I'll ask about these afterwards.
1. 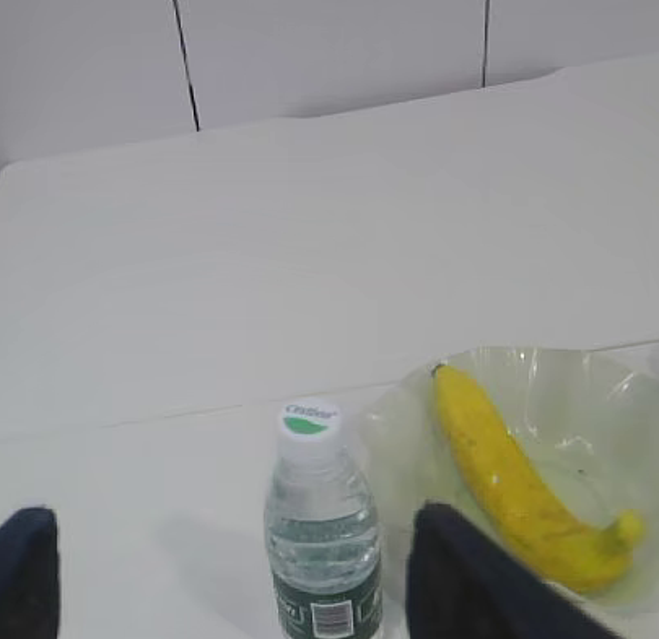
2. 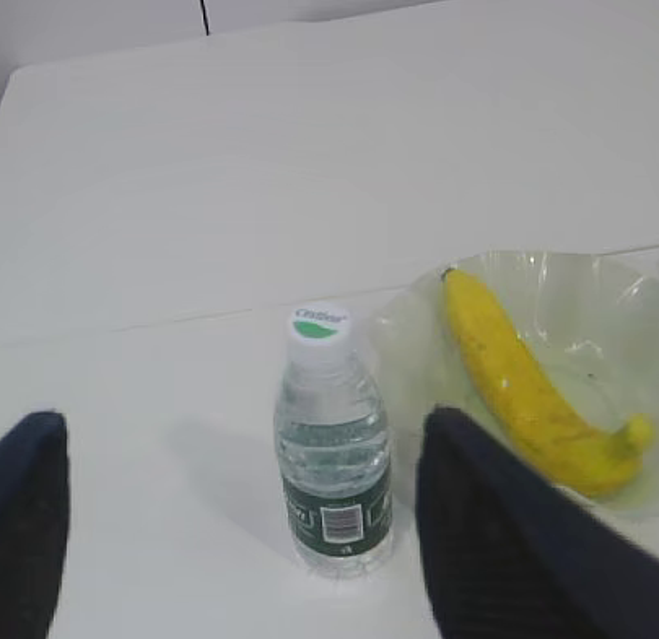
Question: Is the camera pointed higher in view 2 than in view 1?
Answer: no

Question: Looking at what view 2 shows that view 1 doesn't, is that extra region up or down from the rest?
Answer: down

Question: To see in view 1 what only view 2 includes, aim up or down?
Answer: down

